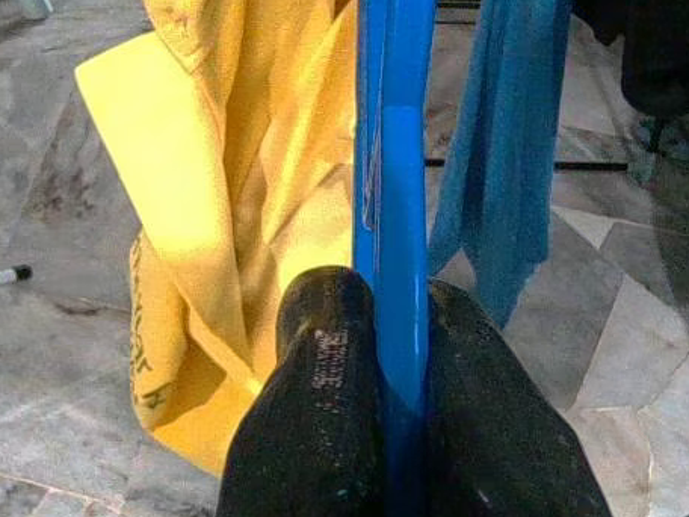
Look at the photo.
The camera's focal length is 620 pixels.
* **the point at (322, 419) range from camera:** 6.0 cm
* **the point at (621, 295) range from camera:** 108.5 cm
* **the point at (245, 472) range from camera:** 5.8 cm
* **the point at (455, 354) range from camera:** 6.9 cm
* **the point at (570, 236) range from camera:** 119.7 cm
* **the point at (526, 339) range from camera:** 102.0 cm
